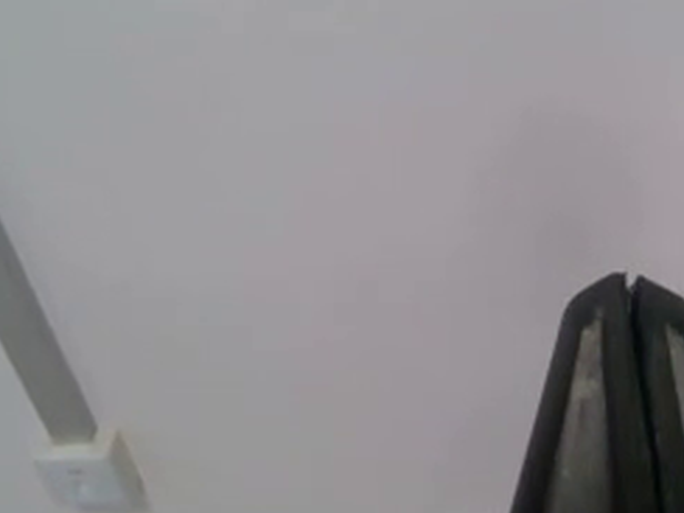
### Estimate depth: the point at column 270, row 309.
About 712 mm.

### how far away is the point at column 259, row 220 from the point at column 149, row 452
Estimated: 266 mm.

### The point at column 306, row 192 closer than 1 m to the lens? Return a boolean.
True

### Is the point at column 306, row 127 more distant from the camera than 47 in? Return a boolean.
False

